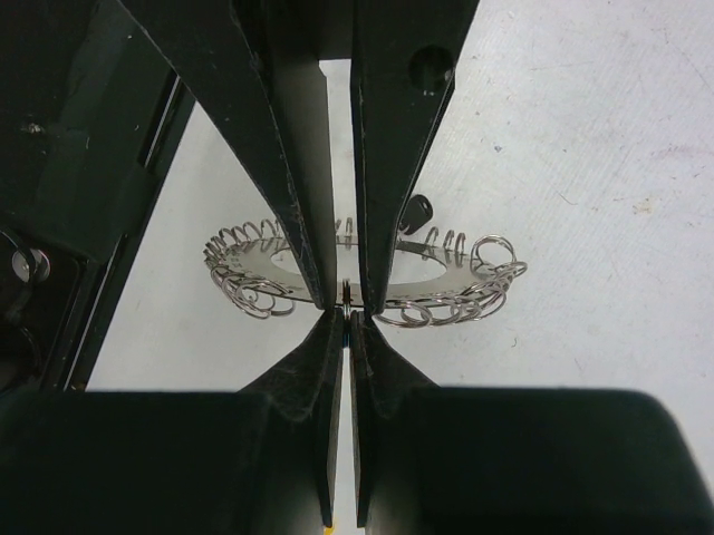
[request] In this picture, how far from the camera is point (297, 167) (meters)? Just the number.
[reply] 0.102
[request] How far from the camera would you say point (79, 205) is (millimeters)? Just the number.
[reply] 345
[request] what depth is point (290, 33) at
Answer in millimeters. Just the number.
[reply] 94
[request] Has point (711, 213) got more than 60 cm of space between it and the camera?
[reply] No.
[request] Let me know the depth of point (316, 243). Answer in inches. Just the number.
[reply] 4.7
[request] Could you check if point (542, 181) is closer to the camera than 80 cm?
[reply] Yes.
